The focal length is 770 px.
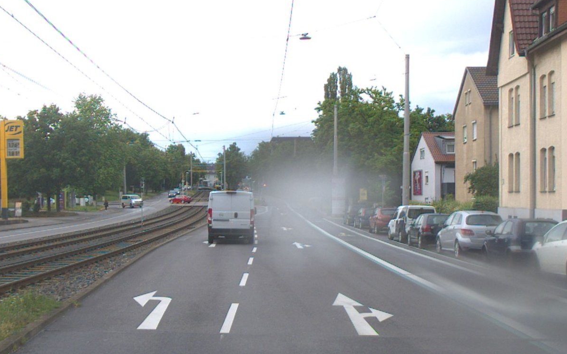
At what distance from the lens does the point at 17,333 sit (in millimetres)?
8735

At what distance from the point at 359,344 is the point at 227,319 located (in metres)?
2.46

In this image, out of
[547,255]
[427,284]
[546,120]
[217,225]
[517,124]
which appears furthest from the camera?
[517,124]

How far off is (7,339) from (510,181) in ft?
115

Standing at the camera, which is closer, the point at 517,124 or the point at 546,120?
the point at 546,120

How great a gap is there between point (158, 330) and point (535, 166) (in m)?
29.5

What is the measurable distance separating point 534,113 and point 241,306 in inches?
1087

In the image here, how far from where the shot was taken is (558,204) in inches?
1320

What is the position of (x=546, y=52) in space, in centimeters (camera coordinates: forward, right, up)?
(3491, 1173, 526)

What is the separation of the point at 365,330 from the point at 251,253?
1623cm

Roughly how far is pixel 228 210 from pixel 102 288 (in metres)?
18.0

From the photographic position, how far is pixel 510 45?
130 ft

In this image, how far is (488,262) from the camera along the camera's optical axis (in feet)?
77.7

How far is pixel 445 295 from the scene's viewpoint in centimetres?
1432

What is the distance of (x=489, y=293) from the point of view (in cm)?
1487

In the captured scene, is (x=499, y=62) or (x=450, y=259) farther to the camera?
(x=499, y=62)

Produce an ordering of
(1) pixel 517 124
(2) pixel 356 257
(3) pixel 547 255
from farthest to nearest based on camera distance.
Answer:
(1) pixel 517 124 → (2) pixel 356 257 → (3) pixel 547 255

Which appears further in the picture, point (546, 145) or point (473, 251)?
point (546, 145)

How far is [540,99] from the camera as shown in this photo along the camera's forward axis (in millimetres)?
35790

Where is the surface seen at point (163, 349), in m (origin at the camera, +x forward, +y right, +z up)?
(8.38, -1.32, -1.82)

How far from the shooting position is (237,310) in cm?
1185

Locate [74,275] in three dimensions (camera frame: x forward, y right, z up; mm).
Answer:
(17588, -4844, -2181)

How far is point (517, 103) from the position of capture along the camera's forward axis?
38992 mm
